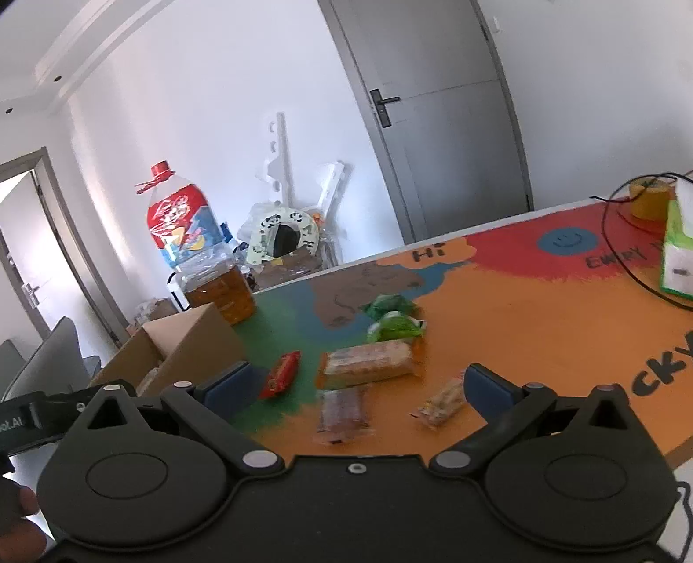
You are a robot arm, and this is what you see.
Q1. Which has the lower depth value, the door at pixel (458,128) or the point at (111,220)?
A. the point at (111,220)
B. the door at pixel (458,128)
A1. B

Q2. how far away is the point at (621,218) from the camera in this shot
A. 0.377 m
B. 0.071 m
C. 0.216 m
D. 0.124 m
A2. A

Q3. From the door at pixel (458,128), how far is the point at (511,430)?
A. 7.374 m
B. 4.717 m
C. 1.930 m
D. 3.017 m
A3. C

